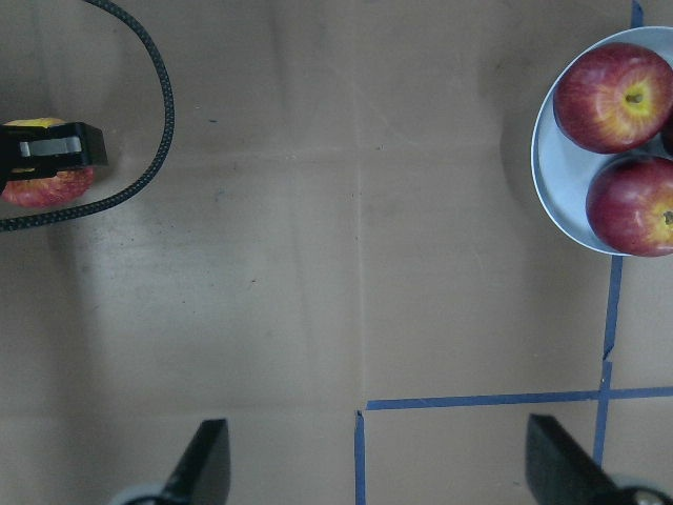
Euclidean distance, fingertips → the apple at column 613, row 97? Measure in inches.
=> 11.7
